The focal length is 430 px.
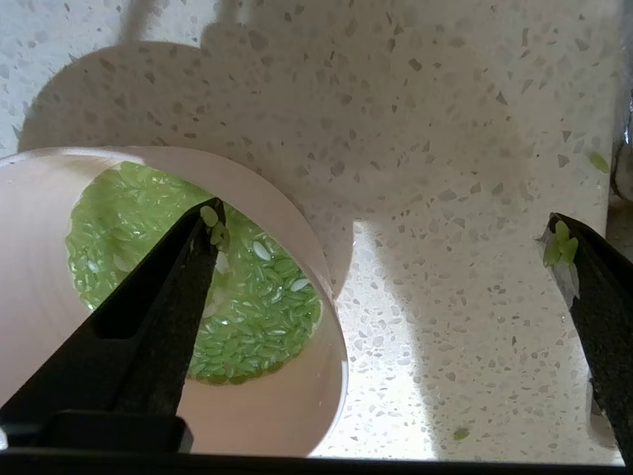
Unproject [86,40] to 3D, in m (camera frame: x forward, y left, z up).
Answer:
(0.130, 0.067, 0.058)

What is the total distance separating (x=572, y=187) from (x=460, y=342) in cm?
6.6

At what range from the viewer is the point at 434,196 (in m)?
0.14

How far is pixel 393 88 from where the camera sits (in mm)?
127

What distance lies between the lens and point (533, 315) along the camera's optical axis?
5.78 inches

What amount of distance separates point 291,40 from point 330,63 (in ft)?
0.04

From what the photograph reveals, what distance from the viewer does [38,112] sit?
142 mm

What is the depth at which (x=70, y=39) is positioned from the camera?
0.425 ft

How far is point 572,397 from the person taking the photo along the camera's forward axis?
0.528 feet

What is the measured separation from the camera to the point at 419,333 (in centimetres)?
15.4

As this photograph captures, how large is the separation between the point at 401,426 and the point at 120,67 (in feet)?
0.55

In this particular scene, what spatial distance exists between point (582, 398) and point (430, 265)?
0.09 metres

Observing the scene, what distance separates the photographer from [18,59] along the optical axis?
0.13m

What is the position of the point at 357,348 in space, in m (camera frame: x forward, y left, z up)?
(0.163, -0.016, -0.042)

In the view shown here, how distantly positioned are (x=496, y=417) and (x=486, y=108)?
0.399 feet

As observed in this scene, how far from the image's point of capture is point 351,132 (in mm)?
135

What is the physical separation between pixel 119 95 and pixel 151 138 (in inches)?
0.61

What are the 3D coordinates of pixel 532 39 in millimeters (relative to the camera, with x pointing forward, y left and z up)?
(117, -62, 57)
